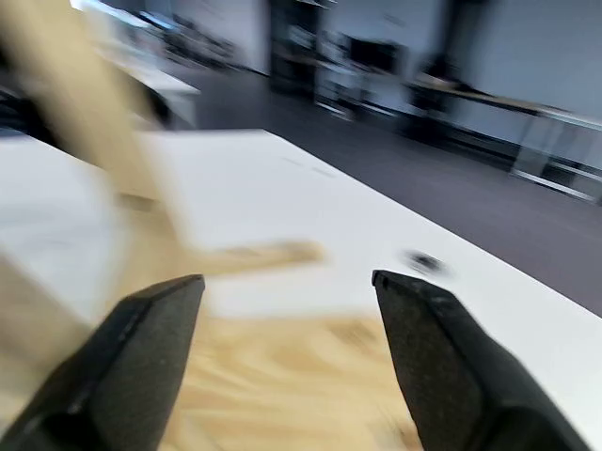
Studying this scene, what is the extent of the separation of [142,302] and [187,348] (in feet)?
0.097

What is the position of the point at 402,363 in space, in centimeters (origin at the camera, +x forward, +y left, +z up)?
(8.2, -3.0, -3.4)

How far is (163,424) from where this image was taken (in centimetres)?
7.3

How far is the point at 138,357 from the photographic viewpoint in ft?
0.205

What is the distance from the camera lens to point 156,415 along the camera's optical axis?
6.9 centimetres

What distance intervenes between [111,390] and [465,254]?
423 mm

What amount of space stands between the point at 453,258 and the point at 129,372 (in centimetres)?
39.8

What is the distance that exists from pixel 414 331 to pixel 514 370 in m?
0.022

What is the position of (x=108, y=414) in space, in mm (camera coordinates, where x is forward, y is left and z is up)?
(53, 35, -31)

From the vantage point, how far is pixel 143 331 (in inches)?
2.54

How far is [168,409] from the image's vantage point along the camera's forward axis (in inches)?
3.00

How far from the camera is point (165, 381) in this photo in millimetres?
74

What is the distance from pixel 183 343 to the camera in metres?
0.087

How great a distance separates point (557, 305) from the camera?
1.061 ft

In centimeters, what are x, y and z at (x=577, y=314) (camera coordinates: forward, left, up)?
(31.5, -31.1, -7.5)

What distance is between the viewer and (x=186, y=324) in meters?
0.090
